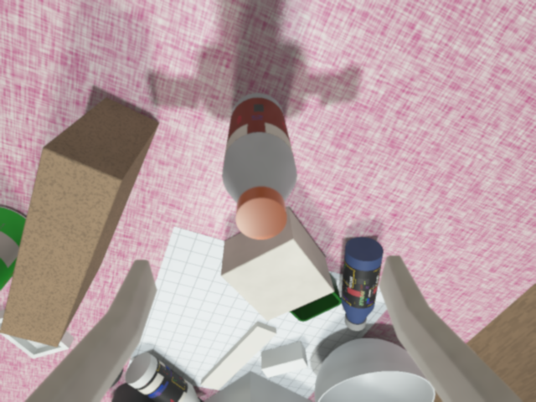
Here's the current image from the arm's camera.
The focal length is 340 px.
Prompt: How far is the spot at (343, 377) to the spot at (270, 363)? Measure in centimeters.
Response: 11.9 centimeters.

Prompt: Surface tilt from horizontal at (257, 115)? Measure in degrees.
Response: 90 deg.

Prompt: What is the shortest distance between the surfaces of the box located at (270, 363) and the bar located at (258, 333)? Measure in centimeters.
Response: 1.2 centimeters.

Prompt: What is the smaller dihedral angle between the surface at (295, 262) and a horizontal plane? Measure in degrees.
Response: 0 deg.

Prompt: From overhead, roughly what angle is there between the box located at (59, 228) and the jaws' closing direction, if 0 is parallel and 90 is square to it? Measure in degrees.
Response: 60 deg.

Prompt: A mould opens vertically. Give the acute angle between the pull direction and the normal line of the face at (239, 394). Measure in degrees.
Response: 90 deg.

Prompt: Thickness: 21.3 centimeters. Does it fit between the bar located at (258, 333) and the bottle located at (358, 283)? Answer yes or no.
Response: No.

